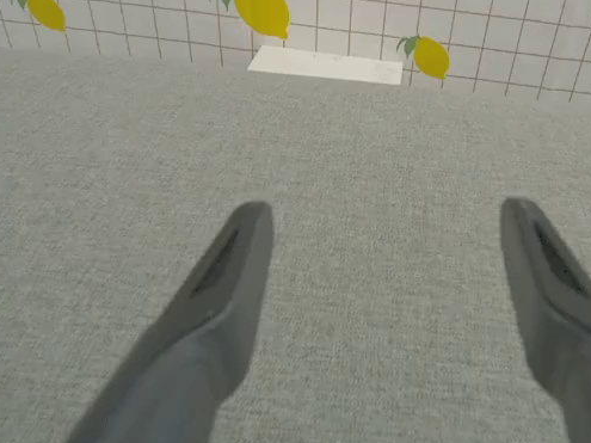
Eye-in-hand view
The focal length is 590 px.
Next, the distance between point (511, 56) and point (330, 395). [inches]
29.5 in

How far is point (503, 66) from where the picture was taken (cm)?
81.7 cm

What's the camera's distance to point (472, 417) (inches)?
7.0 in

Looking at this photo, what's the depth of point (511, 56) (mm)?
805 mm

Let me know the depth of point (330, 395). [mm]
187 mm

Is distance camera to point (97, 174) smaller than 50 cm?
yes

